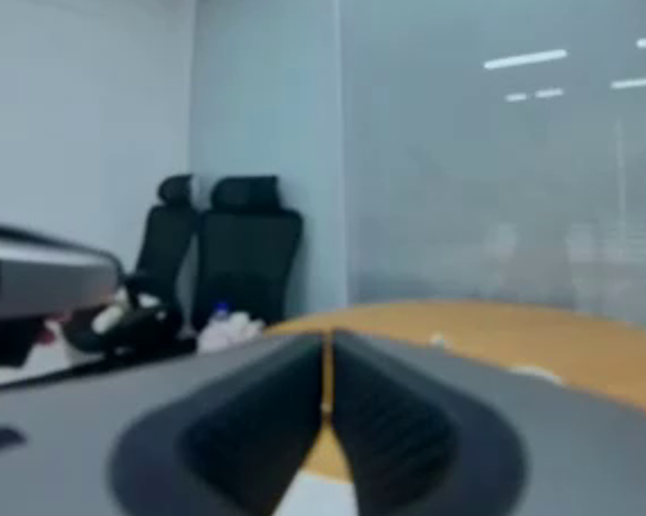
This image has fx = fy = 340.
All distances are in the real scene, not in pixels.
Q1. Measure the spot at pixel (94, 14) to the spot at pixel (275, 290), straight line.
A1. 1.85 metres

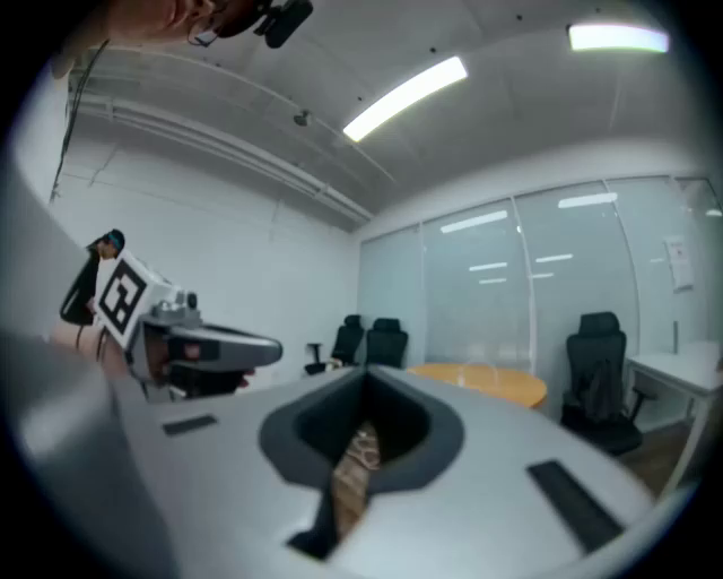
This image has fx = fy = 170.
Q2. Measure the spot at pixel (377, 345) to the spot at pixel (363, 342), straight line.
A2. 0.33 metres

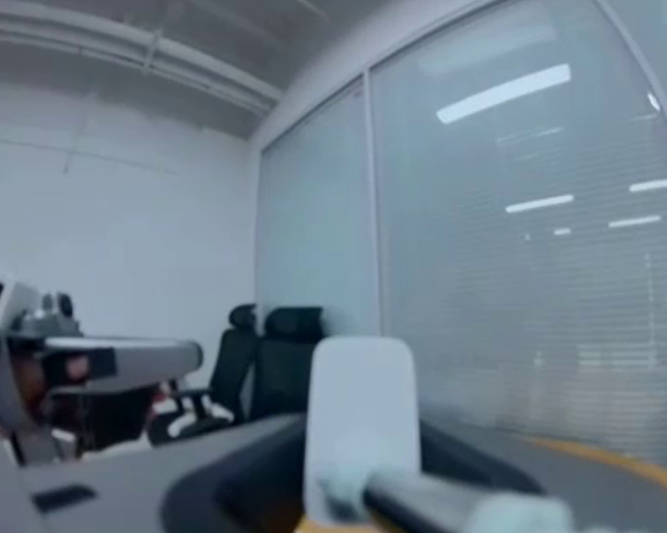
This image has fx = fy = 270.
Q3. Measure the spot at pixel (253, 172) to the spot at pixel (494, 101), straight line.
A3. 1.75 metres

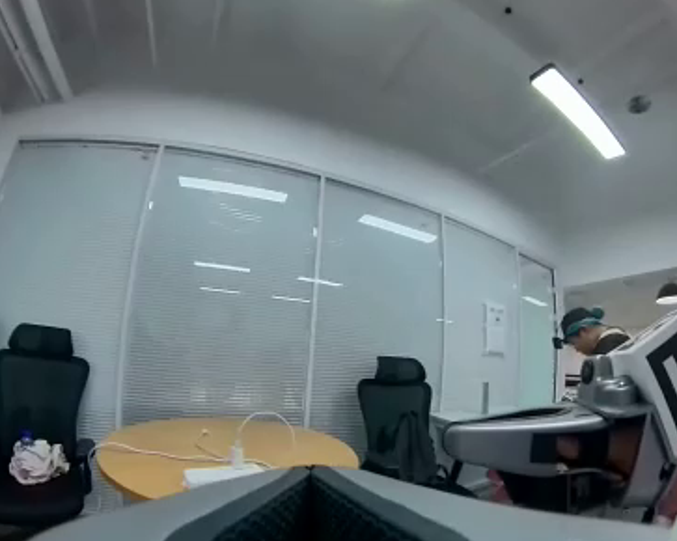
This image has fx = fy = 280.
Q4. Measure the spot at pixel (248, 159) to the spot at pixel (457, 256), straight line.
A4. 1.78 metres

